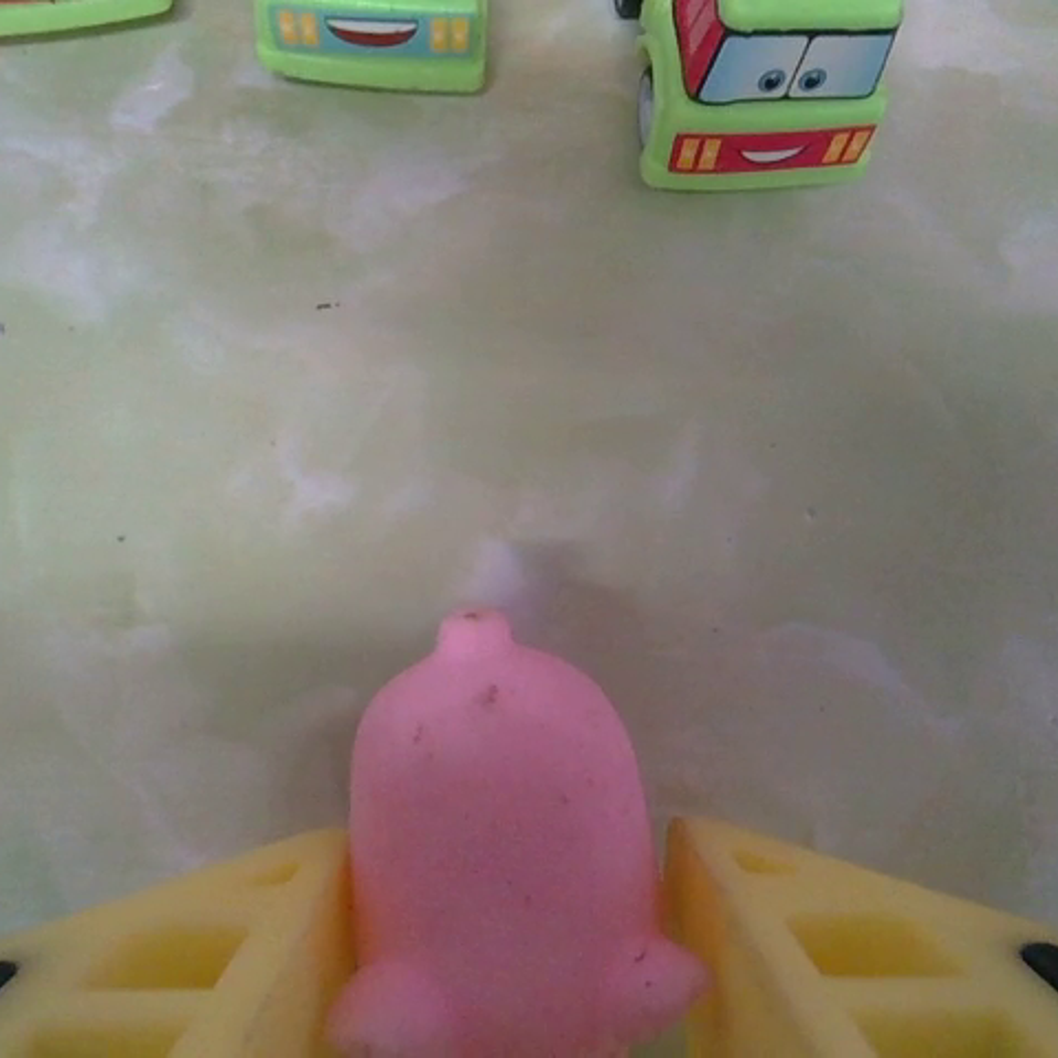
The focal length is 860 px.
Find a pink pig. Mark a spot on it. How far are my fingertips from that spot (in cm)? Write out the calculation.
Where the fingertips would meet: pixel (518, 866), depth ~ 9.3 cm
Pink pig: pixel (512, 942), depth ~ 7.6 cm
Forward = object depth - fingertip depth = 7.6 - 9.3 = -1.7 cm
Right of the fingertips ~ -0.1 cm
Down from the fingertips ~ 0.0 cm
Total distance = sqrt(forward**2 + right**2 + down**2) = sqrt((-1.7)**2 + (-0.1)**2 + 0.0**2) = 1.7 cm
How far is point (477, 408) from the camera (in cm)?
11.0
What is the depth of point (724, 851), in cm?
8.1
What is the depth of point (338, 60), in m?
0.111
